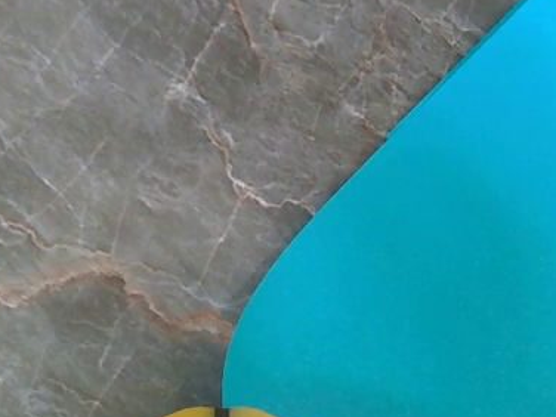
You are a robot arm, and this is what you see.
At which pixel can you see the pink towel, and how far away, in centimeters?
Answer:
I don't see a pink towel.
What's the depth of the sheet at (487, 225) in this frame in centimeters?
Answer:
14 centimeters, roughly.
